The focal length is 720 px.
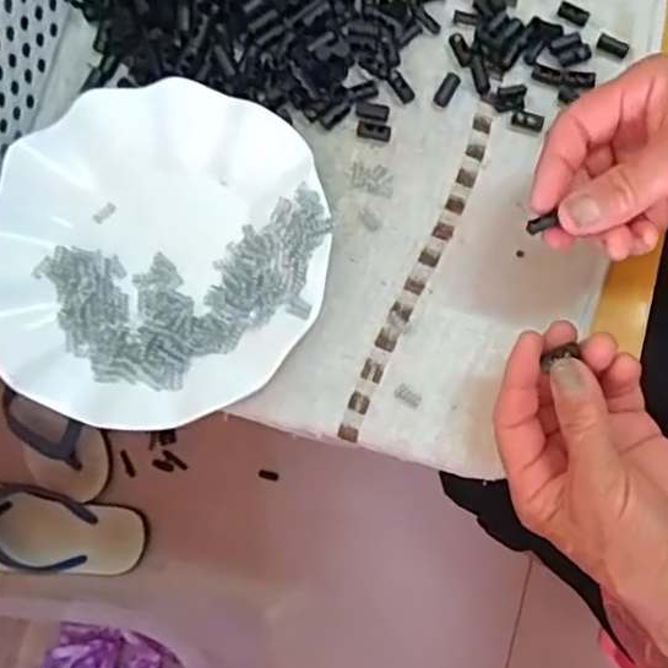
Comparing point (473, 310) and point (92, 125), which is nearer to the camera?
point (473, 310)

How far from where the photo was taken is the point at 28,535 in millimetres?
910

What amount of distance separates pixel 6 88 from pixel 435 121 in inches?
8.91

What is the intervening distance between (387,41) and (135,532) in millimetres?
663

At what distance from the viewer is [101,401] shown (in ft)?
1.307

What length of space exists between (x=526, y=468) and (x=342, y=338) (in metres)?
0.126

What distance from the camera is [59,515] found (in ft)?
2.986

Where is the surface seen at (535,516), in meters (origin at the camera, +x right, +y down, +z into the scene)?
(0.093, 0.084, 0.320)

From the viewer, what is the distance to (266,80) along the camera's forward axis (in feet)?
1.405

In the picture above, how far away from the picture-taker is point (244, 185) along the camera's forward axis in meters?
0.420

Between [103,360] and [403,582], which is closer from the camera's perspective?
[103,360]

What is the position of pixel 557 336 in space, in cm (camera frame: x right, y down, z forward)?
(10.3, 0.1, 32.1)

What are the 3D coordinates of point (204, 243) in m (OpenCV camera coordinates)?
(-0.067, -0.049, 0.423)

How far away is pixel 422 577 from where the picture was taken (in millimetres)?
854

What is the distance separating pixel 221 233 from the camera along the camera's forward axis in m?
0.421

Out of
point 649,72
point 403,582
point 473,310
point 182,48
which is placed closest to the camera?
point 649,72

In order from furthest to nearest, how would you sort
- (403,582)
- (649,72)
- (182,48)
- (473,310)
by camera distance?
(403,582) → (182,48) → (473,310) → (649,72)

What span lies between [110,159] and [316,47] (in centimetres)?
13.0

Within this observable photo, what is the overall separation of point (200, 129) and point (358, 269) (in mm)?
117

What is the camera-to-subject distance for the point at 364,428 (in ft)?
1.267

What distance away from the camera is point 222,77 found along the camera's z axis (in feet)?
1.421

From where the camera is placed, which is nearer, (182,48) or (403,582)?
(182,48)
